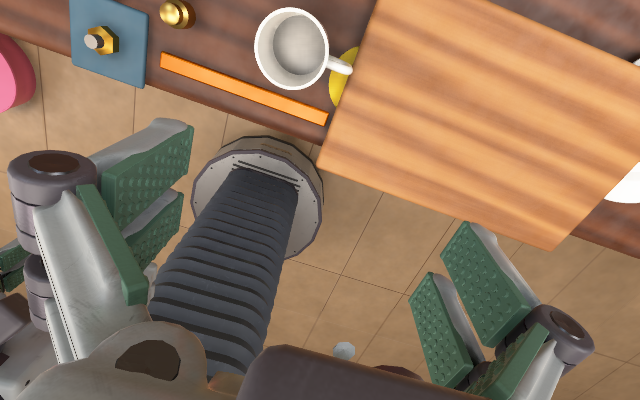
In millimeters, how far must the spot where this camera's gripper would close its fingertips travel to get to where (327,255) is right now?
1727

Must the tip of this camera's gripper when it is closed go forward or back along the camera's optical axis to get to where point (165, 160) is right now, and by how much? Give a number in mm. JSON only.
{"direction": "back", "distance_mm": 35}

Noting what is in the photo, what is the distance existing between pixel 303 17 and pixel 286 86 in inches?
4.68

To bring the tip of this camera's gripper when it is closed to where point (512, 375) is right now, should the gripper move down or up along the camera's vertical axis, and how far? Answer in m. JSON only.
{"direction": "down", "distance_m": 0.027}

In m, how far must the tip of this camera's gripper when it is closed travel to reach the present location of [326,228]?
1.613

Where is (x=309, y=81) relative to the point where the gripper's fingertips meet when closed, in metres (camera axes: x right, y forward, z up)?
(-0.012, 0.263, 0.161)

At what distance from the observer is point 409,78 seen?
1.466 ft

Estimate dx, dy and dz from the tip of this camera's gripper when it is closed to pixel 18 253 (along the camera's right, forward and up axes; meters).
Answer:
(-0.303, 0.181, -0.043)

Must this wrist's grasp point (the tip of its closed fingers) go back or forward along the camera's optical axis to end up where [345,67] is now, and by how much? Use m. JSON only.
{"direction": "forward", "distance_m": 0.262}

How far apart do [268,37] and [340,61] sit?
0.337 ft

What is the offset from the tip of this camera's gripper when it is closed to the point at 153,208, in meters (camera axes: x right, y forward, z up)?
(-0.060, -0.020, 0.008)

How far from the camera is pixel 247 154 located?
4.177 ft

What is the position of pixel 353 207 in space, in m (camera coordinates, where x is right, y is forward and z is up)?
(0.178, 1.666, -0.040)

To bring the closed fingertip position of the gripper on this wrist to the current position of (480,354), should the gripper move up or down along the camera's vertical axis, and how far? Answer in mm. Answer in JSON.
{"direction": "down", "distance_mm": 44}

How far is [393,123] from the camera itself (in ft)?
1.577

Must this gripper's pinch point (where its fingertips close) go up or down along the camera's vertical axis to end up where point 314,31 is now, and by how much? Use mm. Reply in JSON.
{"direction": "up", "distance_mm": 250}

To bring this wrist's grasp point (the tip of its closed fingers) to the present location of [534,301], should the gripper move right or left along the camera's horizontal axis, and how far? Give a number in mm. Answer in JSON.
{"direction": "right", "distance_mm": 67}

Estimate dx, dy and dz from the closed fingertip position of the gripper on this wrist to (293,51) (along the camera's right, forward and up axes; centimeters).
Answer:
(-3.7, 32.4, 22.8)

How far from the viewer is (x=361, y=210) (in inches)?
65.85

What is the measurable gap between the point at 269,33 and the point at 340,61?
103mm
